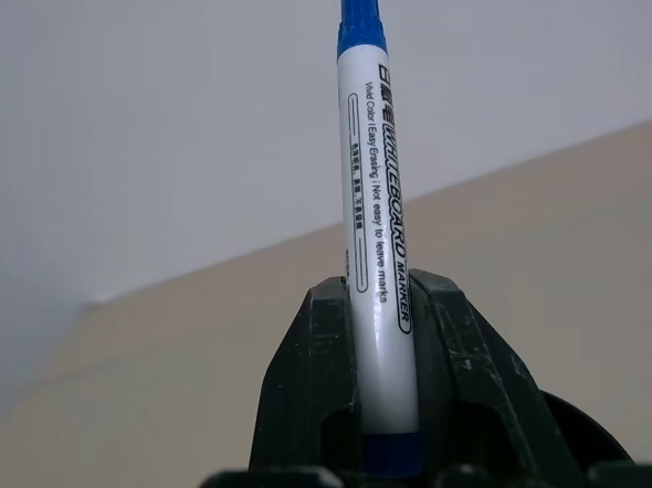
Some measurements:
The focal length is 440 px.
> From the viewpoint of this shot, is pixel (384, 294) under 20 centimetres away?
Yes.
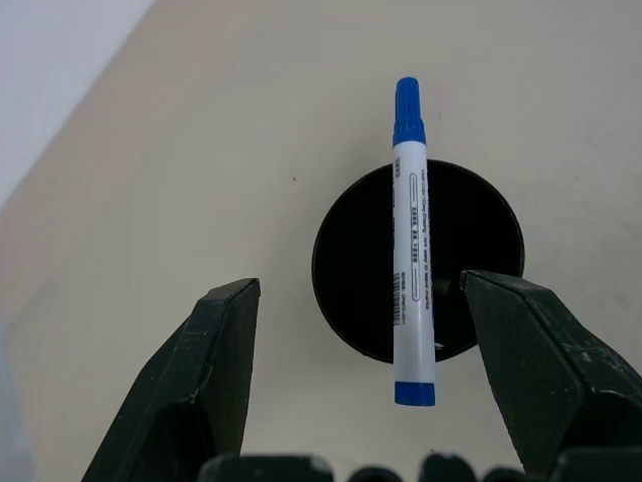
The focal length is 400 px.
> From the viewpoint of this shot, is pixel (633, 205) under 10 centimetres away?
No.
